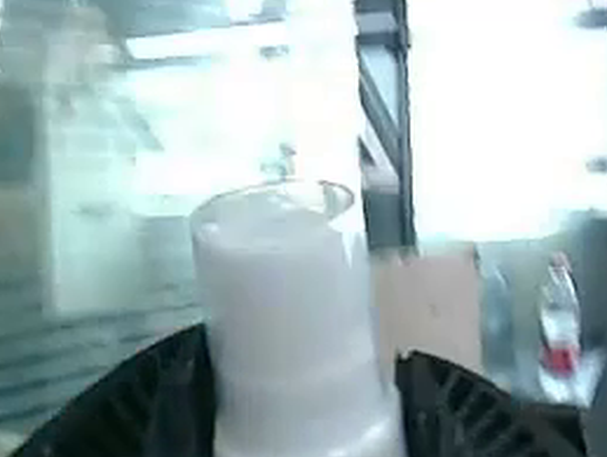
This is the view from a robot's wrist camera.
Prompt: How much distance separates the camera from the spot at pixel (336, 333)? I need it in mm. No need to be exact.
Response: 125mm

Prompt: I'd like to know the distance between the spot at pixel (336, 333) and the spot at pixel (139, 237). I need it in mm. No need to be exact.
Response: 947mm

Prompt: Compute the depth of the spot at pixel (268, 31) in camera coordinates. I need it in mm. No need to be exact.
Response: 1220mm

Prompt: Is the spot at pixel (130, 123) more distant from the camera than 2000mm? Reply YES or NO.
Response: NO

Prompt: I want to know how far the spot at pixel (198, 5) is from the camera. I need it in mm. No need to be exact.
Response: 1125mm

